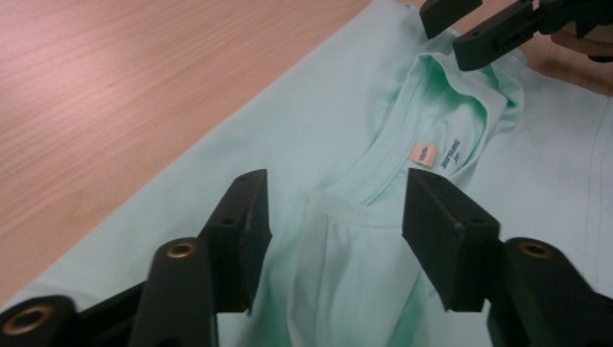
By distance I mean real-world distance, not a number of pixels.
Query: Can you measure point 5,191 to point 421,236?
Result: 7.0 inches
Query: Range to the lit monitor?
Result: I'd need a view that shows the lit monitor, and this one doesn't.
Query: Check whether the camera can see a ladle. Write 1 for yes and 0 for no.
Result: 0
